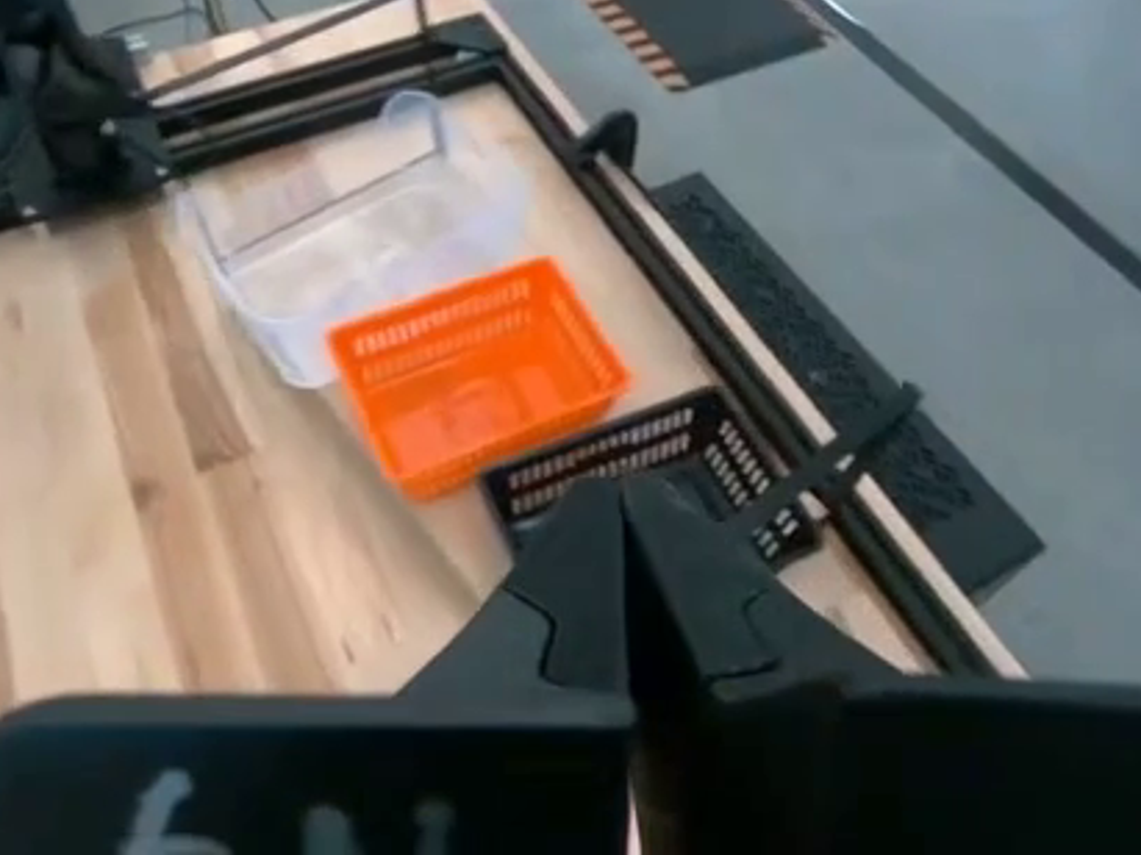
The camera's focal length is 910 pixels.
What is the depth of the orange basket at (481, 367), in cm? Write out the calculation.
Actual span ≈ 12.3 cm
Edges: (442, 292), (519, 452)
Apparent span = √((519 - 442)² + (452 - 292)²) = 178 px
Depth = focal length × actual span / apparent span = 910 × 12.3 / 178 = 62.9 cm
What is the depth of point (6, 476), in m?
0.602
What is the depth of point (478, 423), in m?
0.623
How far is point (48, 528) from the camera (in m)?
0.579
